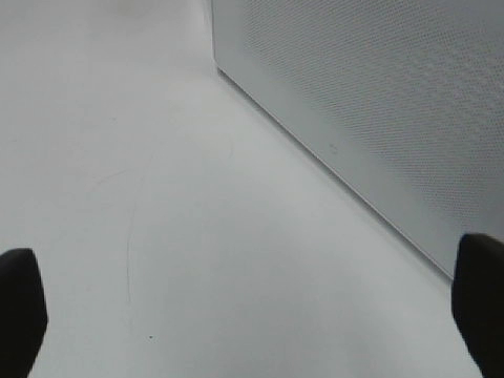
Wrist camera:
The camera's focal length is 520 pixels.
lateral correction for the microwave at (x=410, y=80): Right
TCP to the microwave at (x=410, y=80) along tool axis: 217 mm
